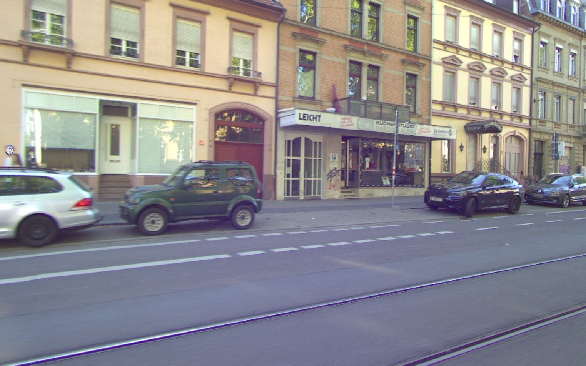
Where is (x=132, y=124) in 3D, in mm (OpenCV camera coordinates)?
(-6409, -2253, 15352)

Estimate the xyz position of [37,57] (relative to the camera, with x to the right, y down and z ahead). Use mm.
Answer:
(-8532, -4064, 12880)

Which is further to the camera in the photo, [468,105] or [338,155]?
[468,105]

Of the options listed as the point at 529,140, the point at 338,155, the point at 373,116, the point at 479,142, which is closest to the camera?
the point at 373,116

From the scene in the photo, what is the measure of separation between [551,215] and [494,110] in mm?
14643

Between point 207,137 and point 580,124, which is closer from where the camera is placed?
point 207,137

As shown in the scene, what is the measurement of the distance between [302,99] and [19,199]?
41.4 feet

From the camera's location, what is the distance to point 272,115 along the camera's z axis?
1732 centimetres

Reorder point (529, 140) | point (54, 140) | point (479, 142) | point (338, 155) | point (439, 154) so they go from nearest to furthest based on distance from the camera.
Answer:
1. point (54, 140)
2. point (338, 155)
3. point (439, 154)
4. point (479, 142)
5. point (529, 140)

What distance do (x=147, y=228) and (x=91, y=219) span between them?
116 centimetres

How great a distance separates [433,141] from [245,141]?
12.3 m

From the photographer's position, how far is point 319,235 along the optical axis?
29.1ft

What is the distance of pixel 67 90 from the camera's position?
13.3m

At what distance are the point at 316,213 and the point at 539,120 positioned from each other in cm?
2495

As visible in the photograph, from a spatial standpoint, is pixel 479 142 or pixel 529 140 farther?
pixel 529 140

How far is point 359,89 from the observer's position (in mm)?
20005

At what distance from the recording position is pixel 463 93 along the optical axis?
24.2 meters

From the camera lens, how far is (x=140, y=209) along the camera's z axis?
350 inches

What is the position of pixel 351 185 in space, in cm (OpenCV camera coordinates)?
(318, 13, 2038)

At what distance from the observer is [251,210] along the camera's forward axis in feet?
33.5

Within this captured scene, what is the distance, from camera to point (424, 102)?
22.4m

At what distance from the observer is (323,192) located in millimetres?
18989

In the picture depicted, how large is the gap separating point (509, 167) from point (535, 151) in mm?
3598
